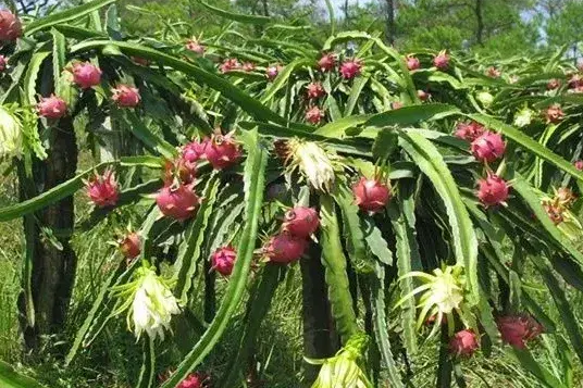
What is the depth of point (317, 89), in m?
2.73
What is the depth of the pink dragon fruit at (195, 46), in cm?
283.1
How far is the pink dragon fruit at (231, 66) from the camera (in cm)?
319.5
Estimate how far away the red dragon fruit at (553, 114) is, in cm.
300.2
